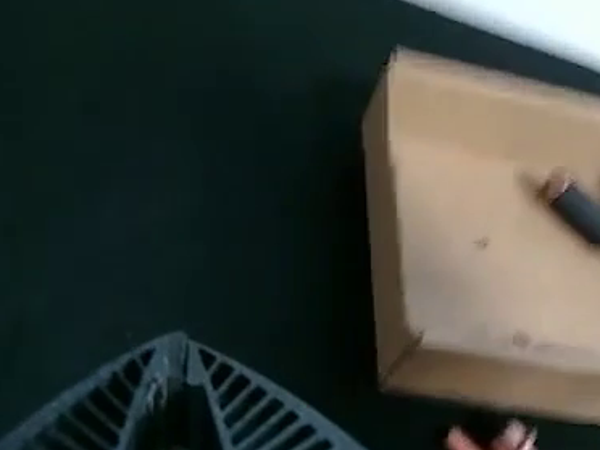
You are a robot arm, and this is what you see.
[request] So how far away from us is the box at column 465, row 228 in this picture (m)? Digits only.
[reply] 0.334
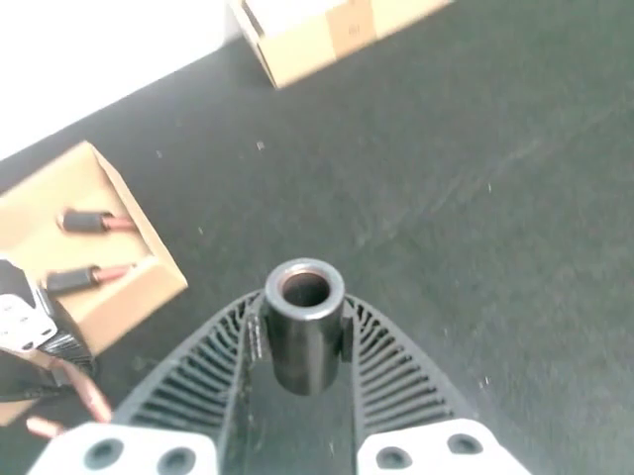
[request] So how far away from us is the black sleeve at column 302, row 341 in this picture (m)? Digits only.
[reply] 0.118
